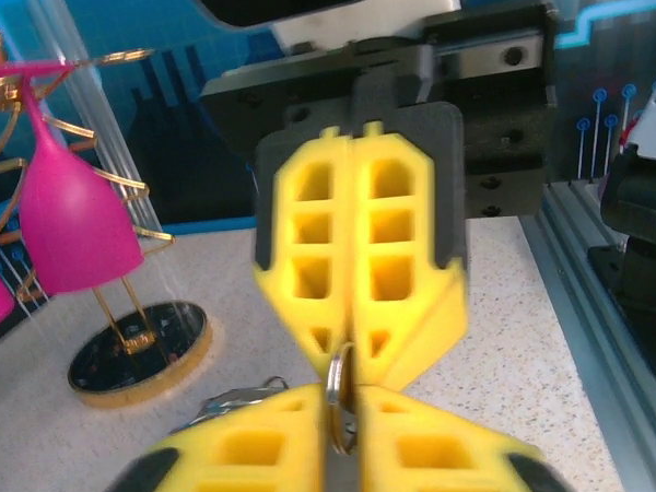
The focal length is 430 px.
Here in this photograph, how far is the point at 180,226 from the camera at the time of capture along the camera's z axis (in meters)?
0.84

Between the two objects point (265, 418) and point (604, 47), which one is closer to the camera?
point (265, 418)

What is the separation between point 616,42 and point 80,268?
68.4 centimetres

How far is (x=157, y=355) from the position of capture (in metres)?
0.45

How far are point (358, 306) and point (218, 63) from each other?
68.9 cm

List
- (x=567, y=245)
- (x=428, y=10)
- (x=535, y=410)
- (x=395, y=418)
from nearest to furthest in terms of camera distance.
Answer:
(x=395, y=418), (x=428, y=10), (x=535, y=410), (x=567, y=245)

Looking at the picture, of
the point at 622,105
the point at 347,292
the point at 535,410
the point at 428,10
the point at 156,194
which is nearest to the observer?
the point at 347,292

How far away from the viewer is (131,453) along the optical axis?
1.216 ft

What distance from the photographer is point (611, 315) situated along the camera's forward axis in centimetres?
39.5

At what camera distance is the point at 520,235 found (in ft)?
1.79

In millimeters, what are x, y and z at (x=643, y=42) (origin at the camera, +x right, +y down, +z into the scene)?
(417, -269, 552)

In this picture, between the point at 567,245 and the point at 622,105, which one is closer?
the point at 567,245

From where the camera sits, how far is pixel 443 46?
0.12 metres

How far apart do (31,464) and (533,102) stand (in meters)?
0.48

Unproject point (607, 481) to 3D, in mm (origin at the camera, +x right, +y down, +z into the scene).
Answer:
(182, 154, 268)

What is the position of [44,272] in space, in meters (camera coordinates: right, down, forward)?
(-0.223, 0.021, 0.336)

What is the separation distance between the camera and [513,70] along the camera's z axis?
4.61 inches

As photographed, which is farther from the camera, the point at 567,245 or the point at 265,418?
the point at 567,245

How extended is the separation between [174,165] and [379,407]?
79.5cm

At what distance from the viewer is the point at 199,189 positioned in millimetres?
810

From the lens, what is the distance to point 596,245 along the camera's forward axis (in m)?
0.50

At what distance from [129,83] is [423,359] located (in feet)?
2.59

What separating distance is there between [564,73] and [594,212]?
0.20 metres
